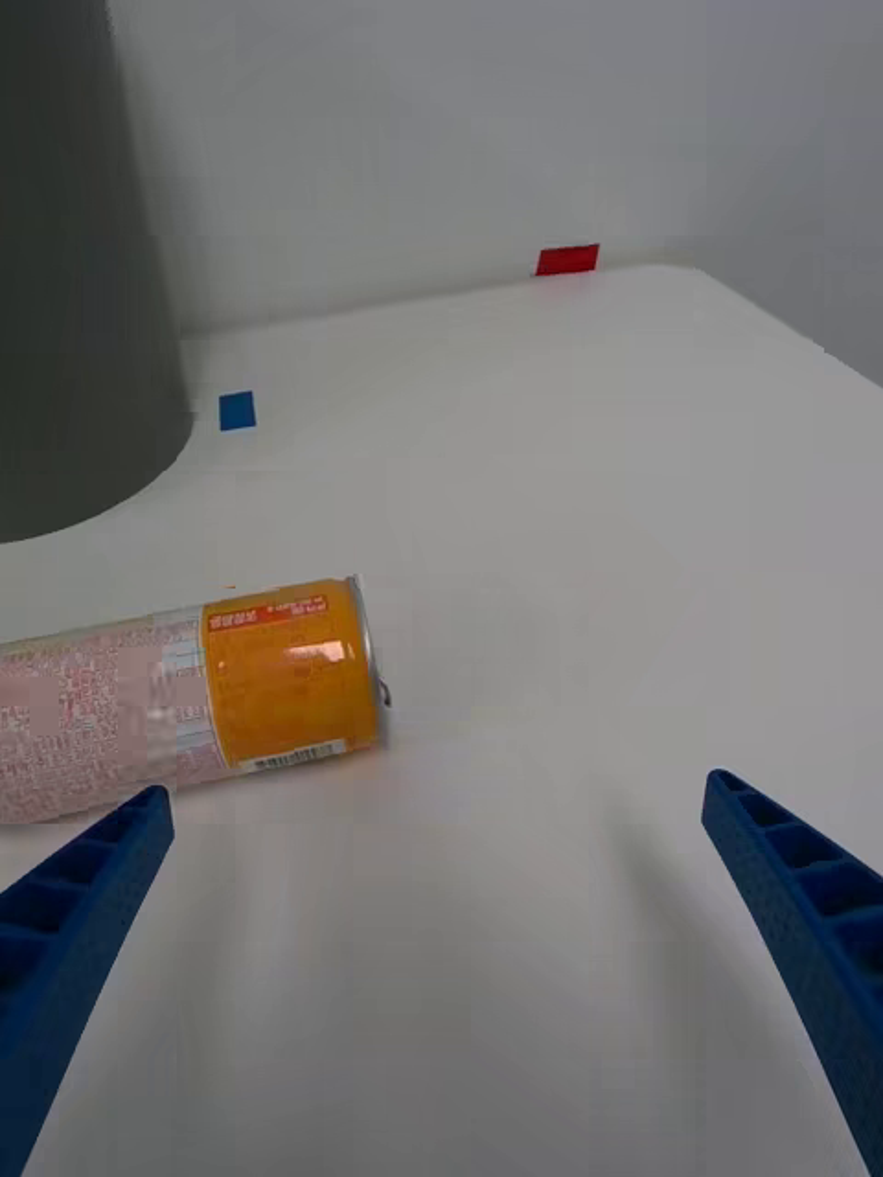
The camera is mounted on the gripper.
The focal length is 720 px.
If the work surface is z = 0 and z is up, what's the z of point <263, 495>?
0.0 centimetres
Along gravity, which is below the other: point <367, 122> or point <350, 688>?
Point <350, 688>
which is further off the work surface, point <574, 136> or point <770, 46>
Point <770, 46>
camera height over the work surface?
19.9 centimetres
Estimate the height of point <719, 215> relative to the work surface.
2.6 centimetres
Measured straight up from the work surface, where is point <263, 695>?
4.2 centimetres
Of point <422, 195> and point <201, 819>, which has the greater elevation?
Point <422, 195>
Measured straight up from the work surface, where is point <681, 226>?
2.2 centimetres
